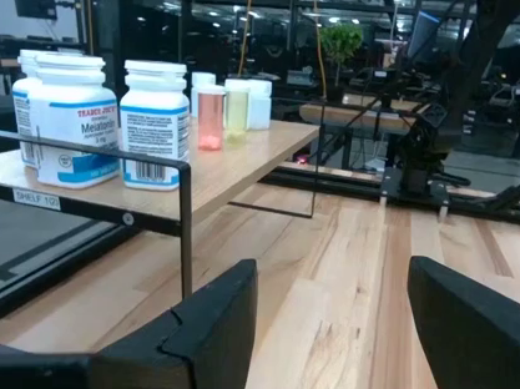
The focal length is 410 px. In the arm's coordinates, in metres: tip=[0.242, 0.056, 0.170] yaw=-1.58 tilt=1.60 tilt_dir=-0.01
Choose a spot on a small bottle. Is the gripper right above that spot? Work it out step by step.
Small bottle: pixel (210, 91)
Spot straight below the gripper: below the image
Offset right in the image ≈ -0.095 m
Offset up in the image ≈ 0.300 m
Image right, in the arm's axes = (cos(yaw), sin(yaw)) = (cos(-1.58), sin(-1.58)) = (-0.009, -1.000)
Image up, in the arm's axes = (-sin(yaw), cos(yaw)) = (1.000, -0.009)
Move = offset right × image right + offset up × image up = -0.095 × (-0.009, -1.000) + 0.300 × (1.000, -0.009) = (0.301, 0.092) m
New position = tip + move = (0.242, 0.056) + (0.301, 0.092) = (0.543, 0.148) m
Length of the move = √(0.301² + 0.092²) = 0.315 m
Lined up (within 0.02 m)? 0.315 ≥ 0.02, so no
